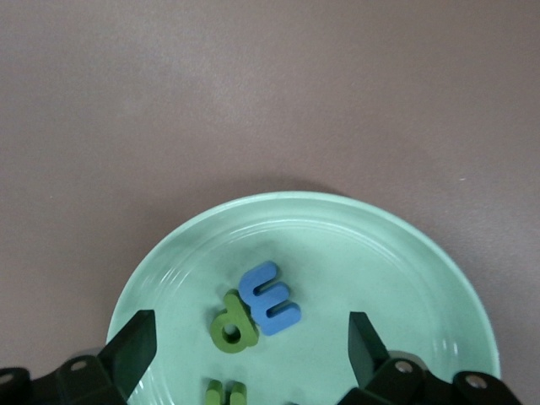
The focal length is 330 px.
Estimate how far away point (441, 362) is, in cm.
17.7
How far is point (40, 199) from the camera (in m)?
0.19
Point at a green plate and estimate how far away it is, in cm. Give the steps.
Location: (348, 256)
Endpoints: (120, 298), (477, 298)
Apparent span = 477 - 120 = 357 px
True span ≈ 17.4 cm
Distance = focal length · true span / apparent span = 330 · 17.4 / 357 = 16.1 cm
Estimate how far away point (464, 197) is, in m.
0.18
